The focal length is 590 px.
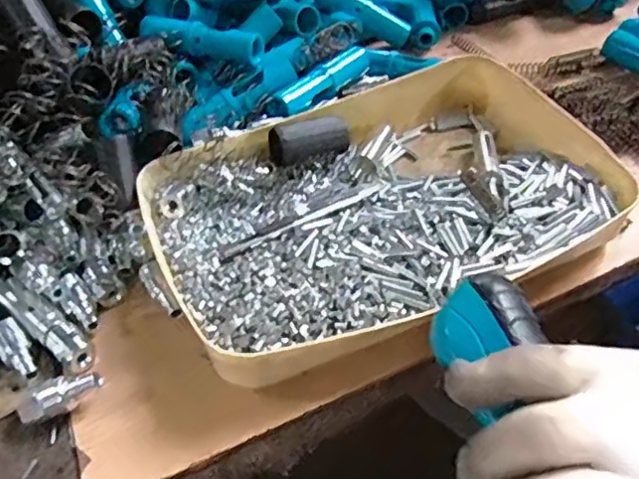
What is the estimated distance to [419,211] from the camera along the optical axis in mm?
436

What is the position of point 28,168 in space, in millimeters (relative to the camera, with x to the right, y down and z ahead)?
(-225, -55, 458)

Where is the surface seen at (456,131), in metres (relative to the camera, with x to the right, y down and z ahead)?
(0.126, -0.099, 0.544)

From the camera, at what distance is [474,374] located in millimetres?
208

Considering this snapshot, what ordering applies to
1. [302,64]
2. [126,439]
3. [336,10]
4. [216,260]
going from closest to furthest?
[126,439], [216,260], [302,64], [336,10]

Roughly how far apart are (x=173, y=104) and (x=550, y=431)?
1.289 feet

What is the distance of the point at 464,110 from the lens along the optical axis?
0.557 meters

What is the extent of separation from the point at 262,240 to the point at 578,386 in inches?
10.52

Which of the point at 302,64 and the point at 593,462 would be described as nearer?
the point at 593,462

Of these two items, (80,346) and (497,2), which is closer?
(80,346)

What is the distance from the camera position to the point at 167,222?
1.466 feet

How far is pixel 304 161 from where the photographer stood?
1.650ft

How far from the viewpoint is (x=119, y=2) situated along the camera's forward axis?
579 millimetres

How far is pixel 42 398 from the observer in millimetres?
369

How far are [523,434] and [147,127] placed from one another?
0.376m

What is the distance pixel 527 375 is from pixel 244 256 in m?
0.245

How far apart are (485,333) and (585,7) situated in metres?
0.585

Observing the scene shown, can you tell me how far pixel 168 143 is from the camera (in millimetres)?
469

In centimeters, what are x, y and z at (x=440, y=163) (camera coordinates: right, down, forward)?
(10.6, -6.7, 51.9)

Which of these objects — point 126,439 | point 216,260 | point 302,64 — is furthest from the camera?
point 302,64

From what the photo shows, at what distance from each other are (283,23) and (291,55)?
42 millimetres

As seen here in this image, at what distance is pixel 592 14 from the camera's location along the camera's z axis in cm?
67.4

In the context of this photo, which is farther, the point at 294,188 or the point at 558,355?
the point at 294,188
